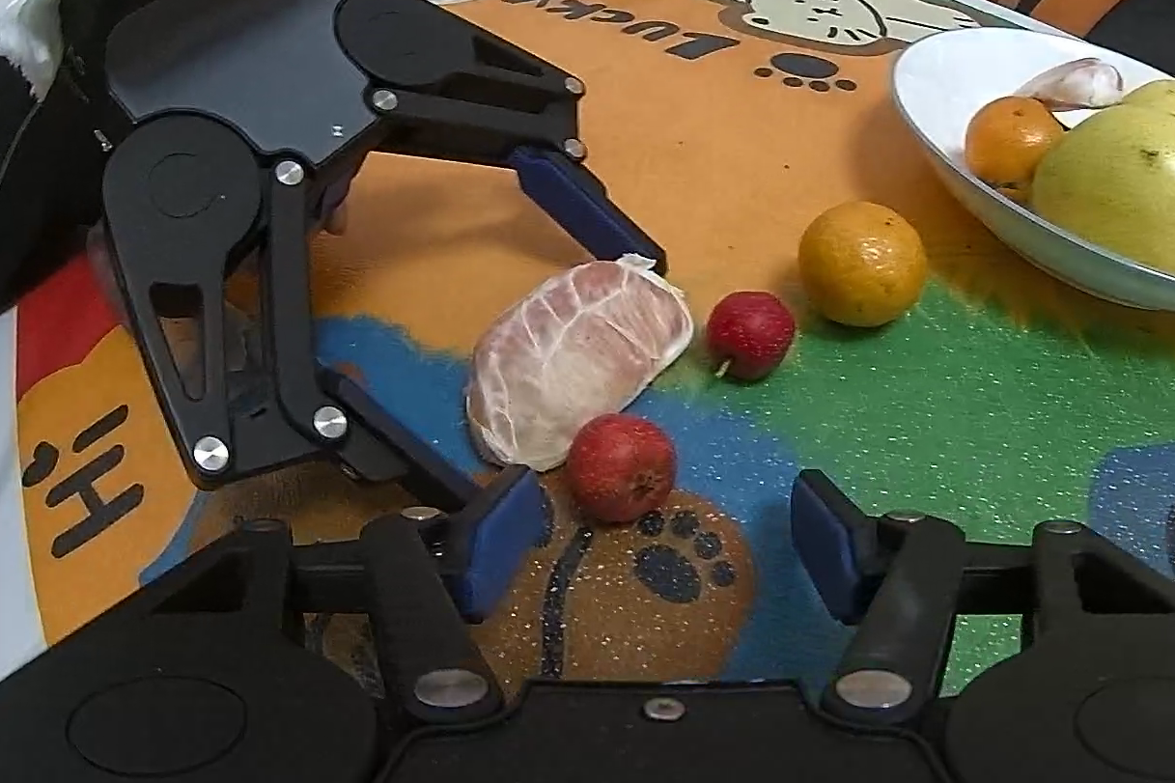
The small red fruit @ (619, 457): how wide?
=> Roughly 1.0 inches
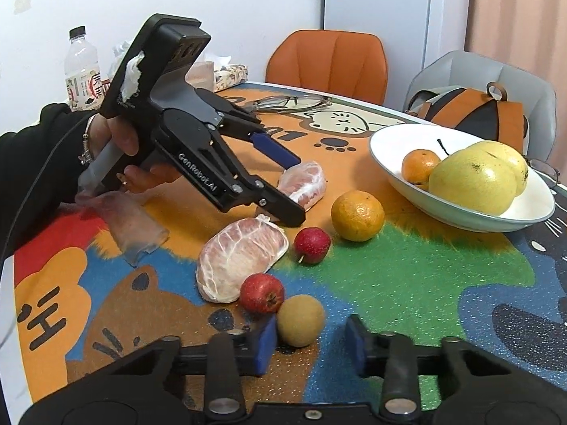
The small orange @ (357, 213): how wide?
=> Roughly 1.5 inches
